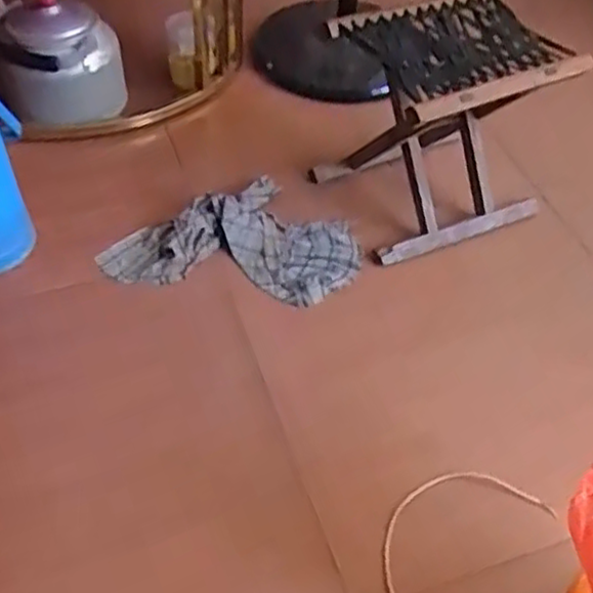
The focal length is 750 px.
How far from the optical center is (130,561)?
0.85 m

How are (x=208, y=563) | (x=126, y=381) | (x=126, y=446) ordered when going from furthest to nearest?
1. (x=126, y=381)
2. (x=126, y=446)
3. (x=208, y=563)

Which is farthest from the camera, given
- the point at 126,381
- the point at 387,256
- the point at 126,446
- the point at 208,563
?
the point at 387,256

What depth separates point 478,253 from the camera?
1193 millimetres

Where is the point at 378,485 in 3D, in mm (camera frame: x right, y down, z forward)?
(102, 236, 922)

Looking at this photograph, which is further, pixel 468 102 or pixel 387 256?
pixel 387 256

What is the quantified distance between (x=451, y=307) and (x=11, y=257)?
2.170 feet

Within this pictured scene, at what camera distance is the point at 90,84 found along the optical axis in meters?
1.34

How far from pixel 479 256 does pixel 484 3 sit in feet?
1.32

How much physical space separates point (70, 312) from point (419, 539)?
59.6 cm

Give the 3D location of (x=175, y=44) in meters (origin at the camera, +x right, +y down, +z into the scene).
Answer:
(-0.223, -0.466, 1.397)

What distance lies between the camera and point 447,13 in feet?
3.81

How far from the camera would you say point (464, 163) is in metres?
1.27

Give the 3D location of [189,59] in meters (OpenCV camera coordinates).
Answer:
(-0.205, -0.456, 1.455)

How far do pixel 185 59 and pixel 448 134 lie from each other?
0.53 m

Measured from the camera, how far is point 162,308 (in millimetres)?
1121

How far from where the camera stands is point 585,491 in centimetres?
66.2

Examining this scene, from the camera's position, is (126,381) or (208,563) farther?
(126,381)

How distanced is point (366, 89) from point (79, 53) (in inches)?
21.90

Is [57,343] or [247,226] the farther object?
[247,226]

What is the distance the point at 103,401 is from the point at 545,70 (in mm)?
776

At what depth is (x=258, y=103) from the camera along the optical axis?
1.49 meters

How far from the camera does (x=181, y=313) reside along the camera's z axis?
1.11 m
